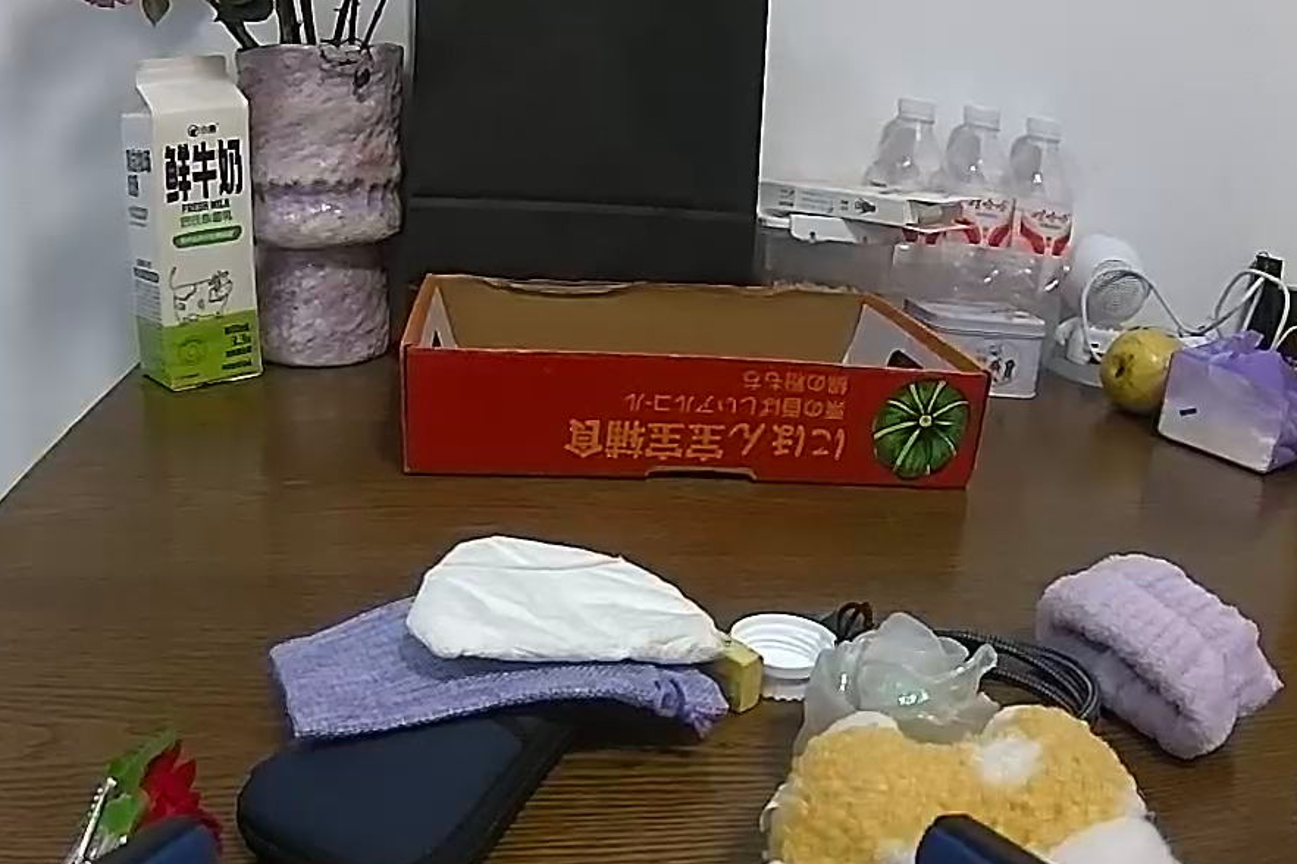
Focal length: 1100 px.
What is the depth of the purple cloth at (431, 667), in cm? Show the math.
Real size ≈ 12.7 cm
Endpoints: (274, 670), (657, 664)
Size in pixels = √((657 − 274)² + (670 − 664)²) = 383 px
Distance from the camera = focal length × real size ÷ size in pixels = 1100 × 12.7 ÷ 383 = 36.5 cm
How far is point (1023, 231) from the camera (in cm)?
84.8
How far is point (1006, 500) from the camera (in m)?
0.60
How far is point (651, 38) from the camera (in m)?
0.72
